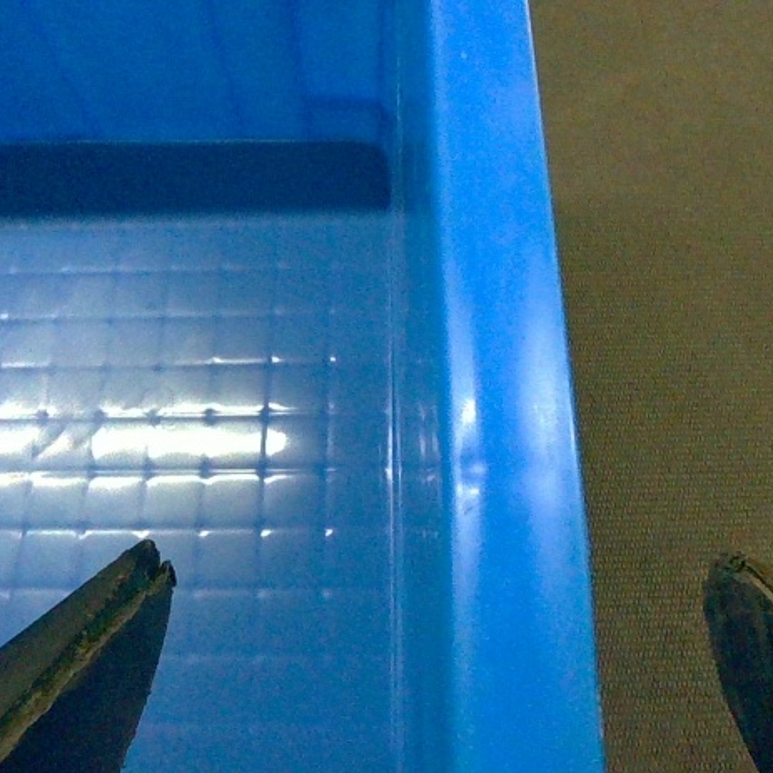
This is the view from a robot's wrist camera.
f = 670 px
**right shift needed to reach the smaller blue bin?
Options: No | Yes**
No

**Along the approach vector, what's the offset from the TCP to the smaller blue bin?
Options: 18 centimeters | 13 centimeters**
18 centimeters

